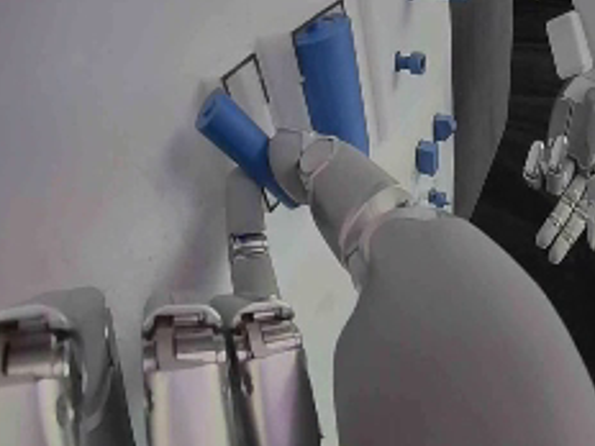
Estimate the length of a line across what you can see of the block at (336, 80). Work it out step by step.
True size ≈ 2.6 cm
Opposite edges: (302, 86), (358, 77)
Size in the image = √((358 - 302)² + (86 - 77)²) = 57 px
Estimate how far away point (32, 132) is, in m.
0.079
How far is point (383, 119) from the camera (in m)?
0.238
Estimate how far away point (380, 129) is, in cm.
23.9
